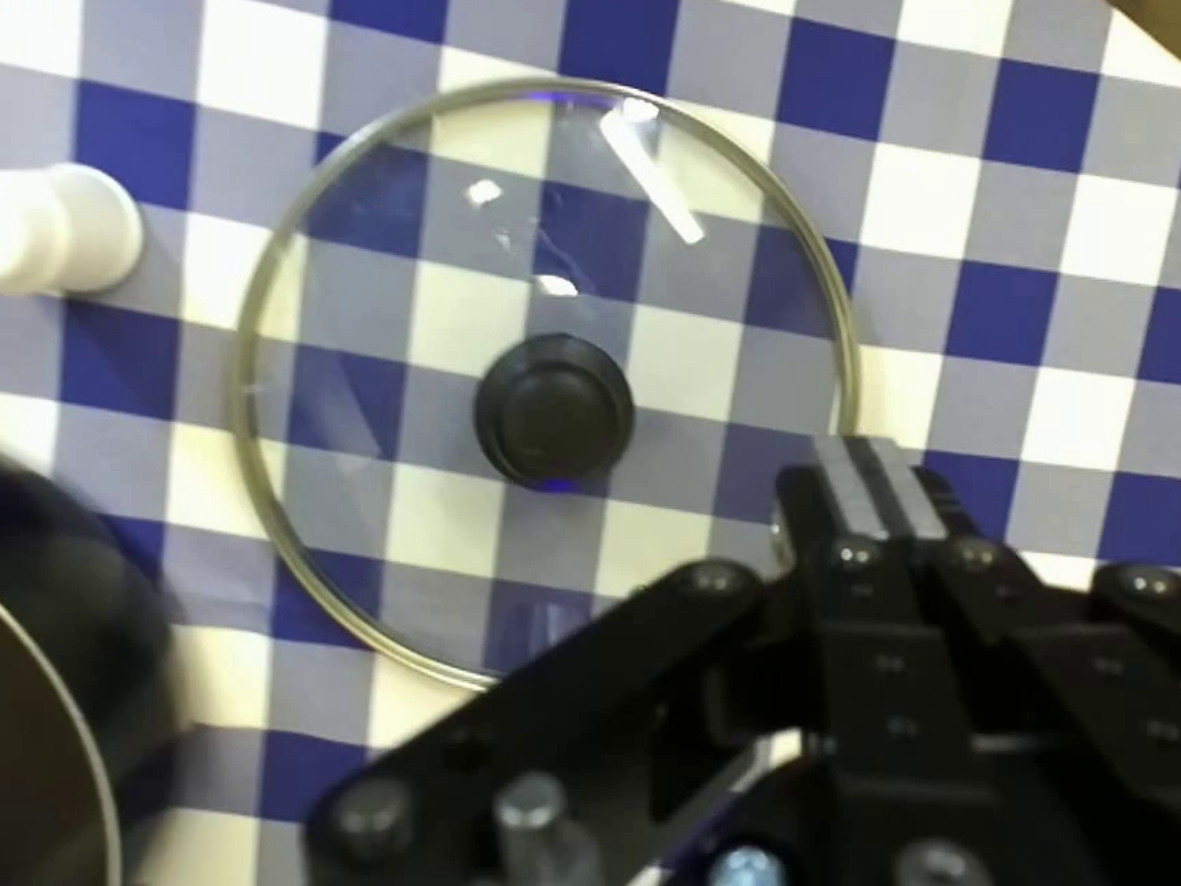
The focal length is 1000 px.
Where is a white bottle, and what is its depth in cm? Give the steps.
Pixel: (52, 228)
Edge pixels: (32, 168), (36, 293)
Span in pixels = √((36 - 32)² + (293 - 168)²) = 125 px
Real span ≈ 4.4 cm
Depth = focal length × real span / span in pixels = 1000 × 4.4 / 125 = 35.2 cm
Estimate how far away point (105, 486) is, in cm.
40.0
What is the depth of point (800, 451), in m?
0.416
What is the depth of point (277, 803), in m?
0.430
